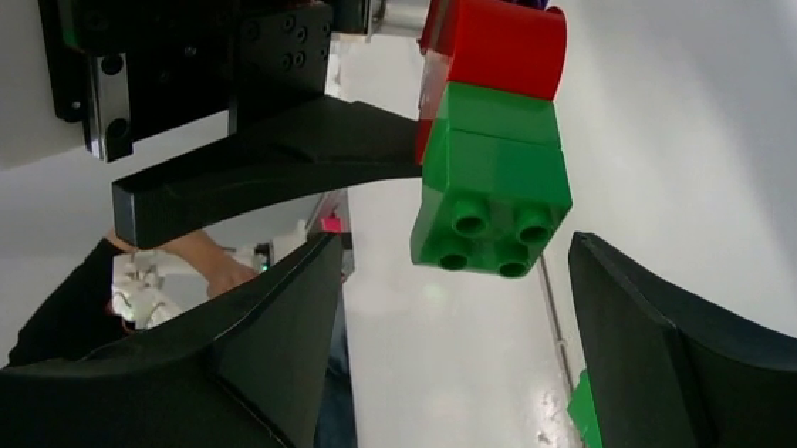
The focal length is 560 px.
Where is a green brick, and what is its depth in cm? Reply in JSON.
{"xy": [472, 110], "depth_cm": 14.7}
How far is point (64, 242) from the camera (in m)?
1.714
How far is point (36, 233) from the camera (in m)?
1.658
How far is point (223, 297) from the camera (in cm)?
9.9
